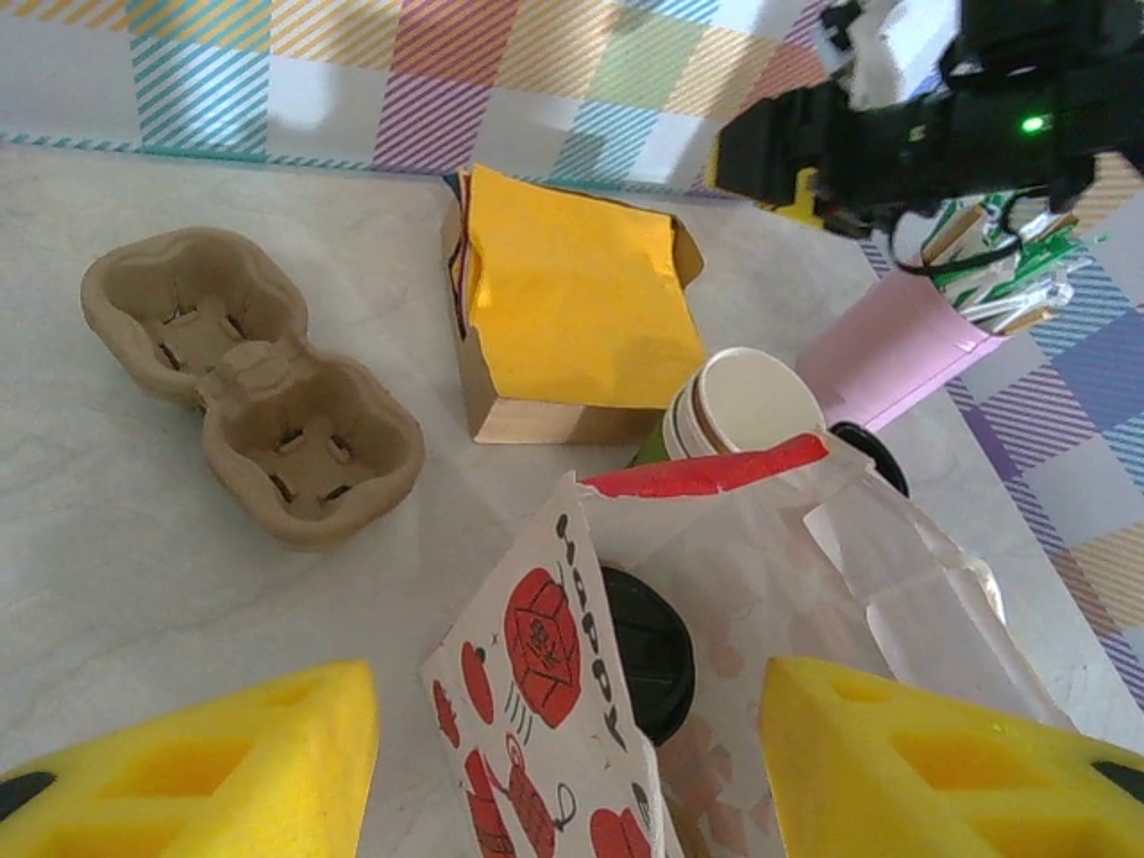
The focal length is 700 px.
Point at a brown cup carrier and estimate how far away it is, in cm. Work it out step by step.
Pixel: (201, 317)
Edges: (133, 243), (376, 515)
Size in pixels = sqrt((376 - 133)^2 + (515 - 243)^2) = 365 px
Real size ≈ 21.4 cm
Depth = focal length * real size / size in pixels = 700 * 21.4 / 365 = 41.0 cm
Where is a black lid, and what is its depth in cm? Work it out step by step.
Pixel: (653, 639)
Edges: (641, 581), (673, 733)
Size in pixels = sqrt((673 - 641)^2 + (733 - 581)^2) = 155 px
Real size ≈ 7.0 cm
Depth = focal length * real size / size in pixels = 700 * 7.0 / 155 = 31.6 cm
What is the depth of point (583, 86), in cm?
61.6
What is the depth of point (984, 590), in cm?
23.4
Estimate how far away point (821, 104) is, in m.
0.39
